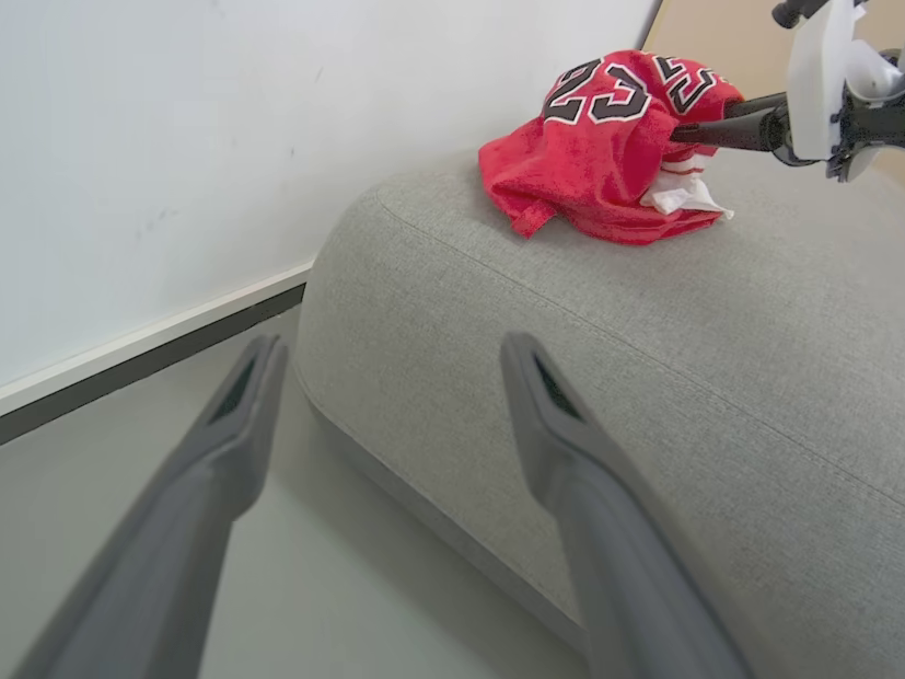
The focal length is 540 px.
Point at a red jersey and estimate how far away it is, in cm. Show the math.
Pixel: (608, 144)
Opposite edges: (501, 137), (713, 153)
Size in the image = √((713 - 501)² + (153 - 137)²) = 213 px
Physical size ≈ 16.2 cm
Distance from the camera = focal length · physical size / size in the image = 540 · 16.2 / 213 = 41.1 cm
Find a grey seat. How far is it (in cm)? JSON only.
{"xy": [718, 352], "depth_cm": 34.8}
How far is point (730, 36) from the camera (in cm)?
134.0
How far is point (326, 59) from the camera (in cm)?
64.3
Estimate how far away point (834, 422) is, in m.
0.317
